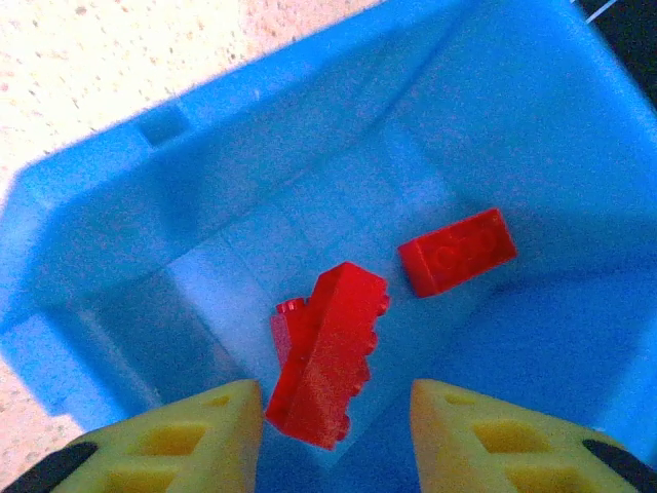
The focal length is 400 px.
**Question:** Any idea how wide the red lego at 446,257 is? No need to be exact. Reply in plain English.
**Answer:** My estimate is 3 centimetres.

**Question:** What's nearer the camera in this picture, the red lego at 446,257 or the blue tray at 156,240? Reply in plain English.
**Answer:** Closer: the blue tray

